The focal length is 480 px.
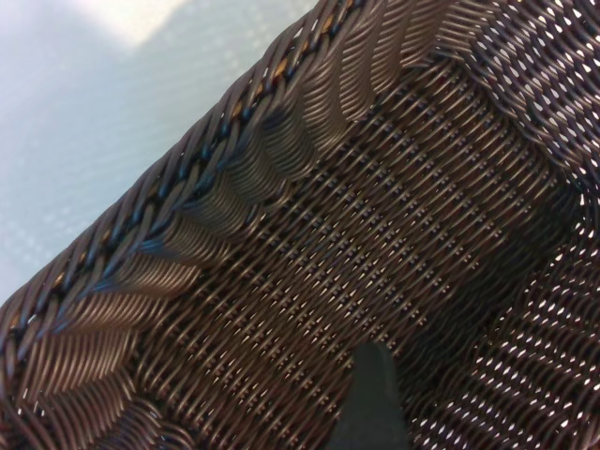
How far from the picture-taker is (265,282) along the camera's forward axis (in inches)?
9.97

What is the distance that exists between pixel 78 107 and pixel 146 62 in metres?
0.039

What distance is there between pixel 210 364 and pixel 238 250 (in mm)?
60

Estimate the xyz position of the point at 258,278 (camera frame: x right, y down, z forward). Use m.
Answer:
(-0.025, 0.035, 0.252)

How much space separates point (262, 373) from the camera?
0.254 m

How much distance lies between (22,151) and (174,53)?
0.278 ft

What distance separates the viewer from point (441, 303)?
0.886 ft

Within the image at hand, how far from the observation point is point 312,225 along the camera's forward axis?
0.257m

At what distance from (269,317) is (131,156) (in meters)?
0.107

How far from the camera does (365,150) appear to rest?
0.262 m

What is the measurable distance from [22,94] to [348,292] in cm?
18.5

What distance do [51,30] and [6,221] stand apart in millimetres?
91

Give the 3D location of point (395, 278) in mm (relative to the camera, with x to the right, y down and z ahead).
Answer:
(49, 36, 266)

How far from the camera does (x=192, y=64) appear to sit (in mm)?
244

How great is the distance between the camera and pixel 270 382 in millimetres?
255

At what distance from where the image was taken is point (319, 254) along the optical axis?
10.15 inches

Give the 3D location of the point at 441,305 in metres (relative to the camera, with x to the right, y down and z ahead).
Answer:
(0.075, 0.052, 0.270)

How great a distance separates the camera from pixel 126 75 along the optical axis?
23.6cm
